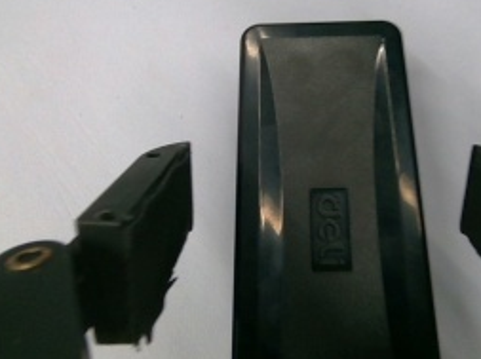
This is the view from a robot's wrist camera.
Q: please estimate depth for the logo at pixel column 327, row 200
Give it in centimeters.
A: 10.9 cm
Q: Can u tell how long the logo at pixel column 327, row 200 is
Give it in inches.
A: 0.8 in
